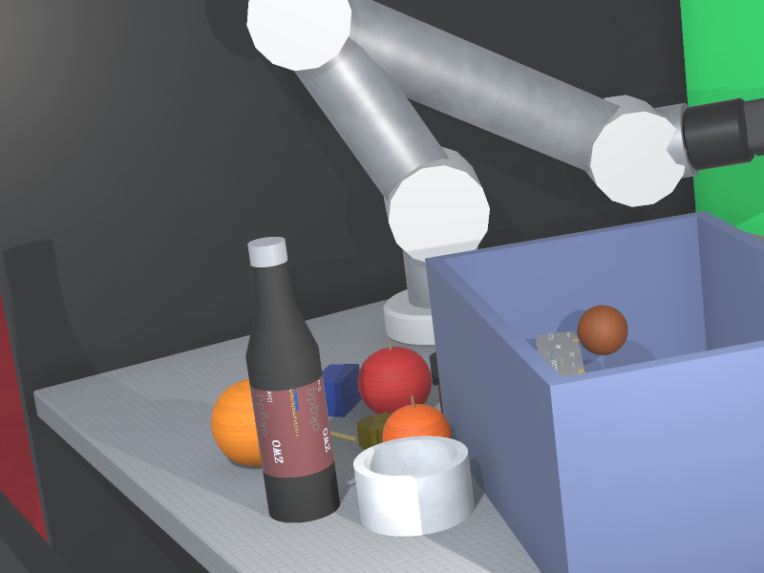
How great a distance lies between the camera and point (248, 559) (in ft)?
4.43

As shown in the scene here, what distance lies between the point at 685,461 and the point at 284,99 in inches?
33.93

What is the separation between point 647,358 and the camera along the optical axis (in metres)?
1.56

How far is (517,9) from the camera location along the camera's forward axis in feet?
6.64

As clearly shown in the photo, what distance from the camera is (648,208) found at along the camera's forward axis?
2.16m

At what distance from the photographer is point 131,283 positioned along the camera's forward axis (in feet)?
6.13

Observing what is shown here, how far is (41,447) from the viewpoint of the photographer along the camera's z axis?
1.86 m

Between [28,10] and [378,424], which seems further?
[28,10]

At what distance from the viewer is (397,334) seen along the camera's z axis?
183.8 cm

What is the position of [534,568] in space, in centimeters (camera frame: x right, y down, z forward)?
(11.3, 20.9, 127.3)

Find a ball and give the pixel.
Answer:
(603, 329)

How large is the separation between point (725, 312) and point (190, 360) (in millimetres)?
635

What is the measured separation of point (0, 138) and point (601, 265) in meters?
0.65

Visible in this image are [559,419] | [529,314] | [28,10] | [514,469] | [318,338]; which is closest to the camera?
[559,419]

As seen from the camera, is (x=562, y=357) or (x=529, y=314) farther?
(x=529, y=314)

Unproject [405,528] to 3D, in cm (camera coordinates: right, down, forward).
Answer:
(1.8, 19.1, 135.5)

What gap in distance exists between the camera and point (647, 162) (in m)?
1.88

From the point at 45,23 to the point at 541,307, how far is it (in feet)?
2.03
